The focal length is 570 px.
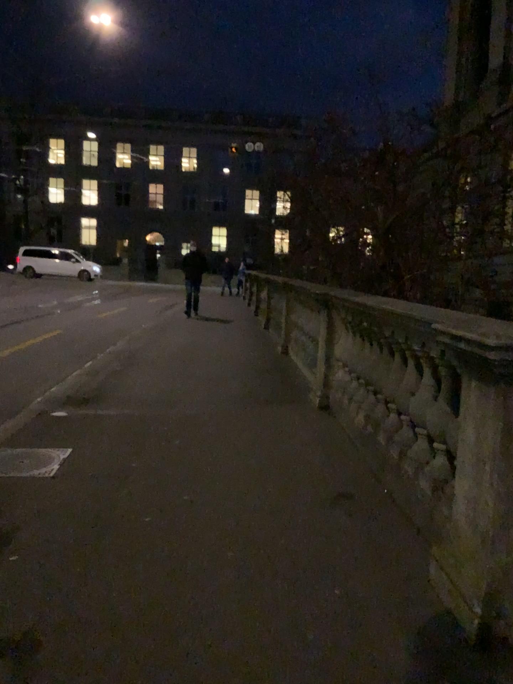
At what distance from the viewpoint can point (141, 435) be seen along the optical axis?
4.23 meters

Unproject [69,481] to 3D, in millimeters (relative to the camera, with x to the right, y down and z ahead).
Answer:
(-1090, 859, 3361)

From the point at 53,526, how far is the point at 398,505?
176 centimetres

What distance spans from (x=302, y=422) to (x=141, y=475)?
158 centimetres

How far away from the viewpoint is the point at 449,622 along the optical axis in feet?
6.74

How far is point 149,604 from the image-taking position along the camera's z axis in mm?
2176

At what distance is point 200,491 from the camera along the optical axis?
10.6ft

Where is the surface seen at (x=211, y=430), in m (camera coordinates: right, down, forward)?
(-0.34, 0.73, 4.39)

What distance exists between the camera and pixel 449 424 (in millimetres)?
2754

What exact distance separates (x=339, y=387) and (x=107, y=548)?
266 cm

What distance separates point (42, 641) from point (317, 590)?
40.4 inches

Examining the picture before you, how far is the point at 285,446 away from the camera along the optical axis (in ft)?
13.3

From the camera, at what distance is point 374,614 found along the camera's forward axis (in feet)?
6.94

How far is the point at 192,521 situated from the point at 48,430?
189cm

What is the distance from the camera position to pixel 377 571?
2402 mm

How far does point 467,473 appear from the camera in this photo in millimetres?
2107

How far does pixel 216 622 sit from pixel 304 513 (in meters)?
1.00

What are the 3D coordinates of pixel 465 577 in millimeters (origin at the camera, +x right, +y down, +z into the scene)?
(737, 853, 2016)
